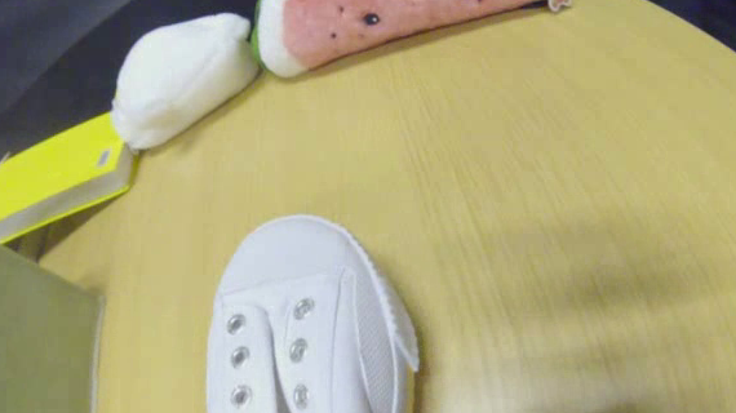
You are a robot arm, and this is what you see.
Q1. Point column 557, row 336 to the wooden table near column 668, row 267, how far (inches)?
A1. about 2.8 inches

Q2. Estimate depth: the wooden table near column 668, row 267. In inches, please.
A2. about 6.3 inches

Q3. For my depth test, please say which of the yellow book near column 54, row 180 and the white canvas shoe near column 302, row 358 is the farther object.
A3. the yellow book

Q4. I need the actual distance from the yellow book near column 54, row 180 to point column 78, row 292, not the on-screen one. In inches, please.
A4. about 8.4 inches

Q5. Find the distance between point column 482, row 248 and the white canvas shoe near column 302, row 358. In inches, please.
A5. about 4.5 inches

Q6. Quick one: depth of point column 355, row 291 (inches)?
A6. about 5.7 inches

